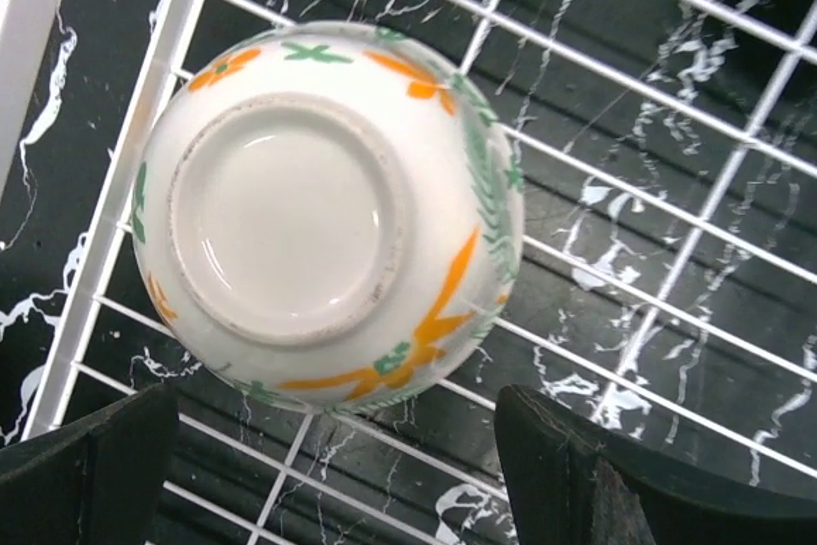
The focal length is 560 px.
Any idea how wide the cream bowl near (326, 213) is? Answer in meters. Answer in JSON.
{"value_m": 0.102}
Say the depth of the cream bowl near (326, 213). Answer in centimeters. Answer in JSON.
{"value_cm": 12.3}
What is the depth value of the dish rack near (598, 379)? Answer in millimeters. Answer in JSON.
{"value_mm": 220}
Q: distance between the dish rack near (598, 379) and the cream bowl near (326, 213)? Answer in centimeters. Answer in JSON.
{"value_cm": 14.7}
